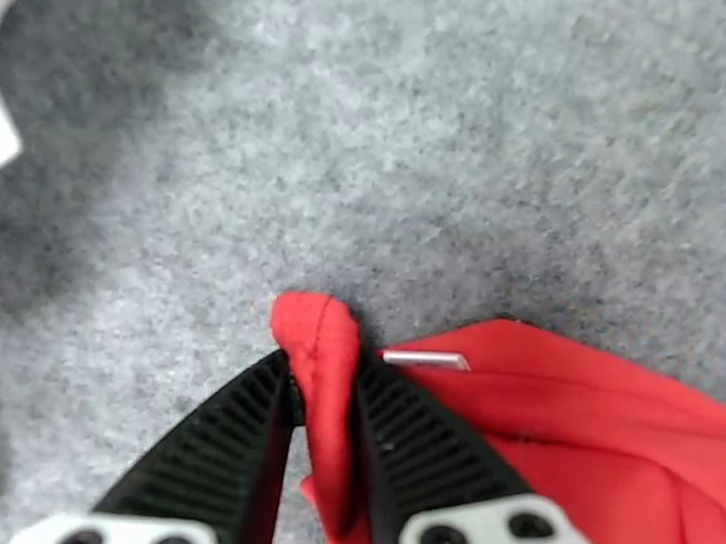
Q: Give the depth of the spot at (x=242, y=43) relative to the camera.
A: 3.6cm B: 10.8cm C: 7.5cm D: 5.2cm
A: B
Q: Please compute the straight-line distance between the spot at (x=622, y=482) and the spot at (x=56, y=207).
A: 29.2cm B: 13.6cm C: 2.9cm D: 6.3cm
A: B
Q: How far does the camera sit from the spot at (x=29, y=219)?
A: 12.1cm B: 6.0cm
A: A
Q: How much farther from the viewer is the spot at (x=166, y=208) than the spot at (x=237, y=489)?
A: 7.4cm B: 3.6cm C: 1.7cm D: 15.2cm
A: B
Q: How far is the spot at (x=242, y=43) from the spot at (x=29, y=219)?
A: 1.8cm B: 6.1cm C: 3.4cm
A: B
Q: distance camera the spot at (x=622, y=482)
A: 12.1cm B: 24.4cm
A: A
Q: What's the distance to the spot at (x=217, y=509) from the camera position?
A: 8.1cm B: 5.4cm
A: A
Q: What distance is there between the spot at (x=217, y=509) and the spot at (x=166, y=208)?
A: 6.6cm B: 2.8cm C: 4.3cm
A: A
